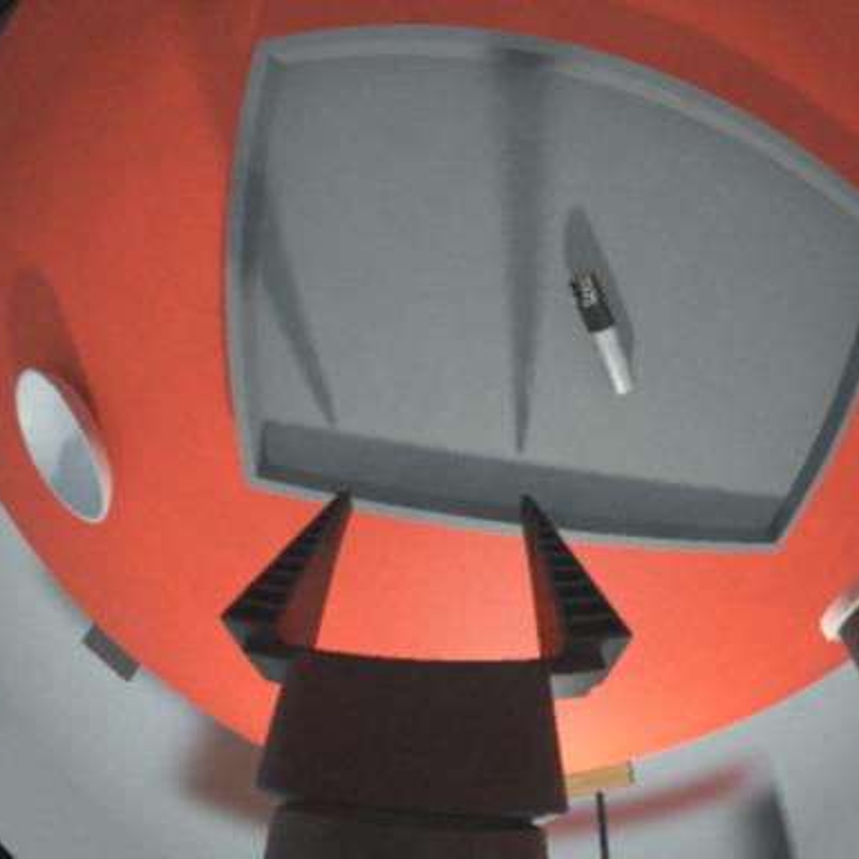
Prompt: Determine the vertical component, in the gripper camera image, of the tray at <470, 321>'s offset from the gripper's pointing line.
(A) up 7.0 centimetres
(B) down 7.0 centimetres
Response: A

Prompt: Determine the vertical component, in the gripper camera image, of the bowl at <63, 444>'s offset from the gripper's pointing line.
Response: Up 0.7 centimetres

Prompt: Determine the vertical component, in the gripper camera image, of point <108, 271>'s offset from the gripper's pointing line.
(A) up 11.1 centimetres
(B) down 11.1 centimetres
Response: A

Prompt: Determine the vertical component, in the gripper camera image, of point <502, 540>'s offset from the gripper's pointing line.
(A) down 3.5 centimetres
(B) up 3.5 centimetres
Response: A

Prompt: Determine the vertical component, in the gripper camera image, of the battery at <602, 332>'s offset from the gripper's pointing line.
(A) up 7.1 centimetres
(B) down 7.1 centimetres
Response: A

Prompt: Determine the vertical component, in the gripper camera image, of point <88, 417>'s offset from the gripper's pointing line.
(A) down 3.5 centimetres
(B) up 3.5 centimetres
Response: B

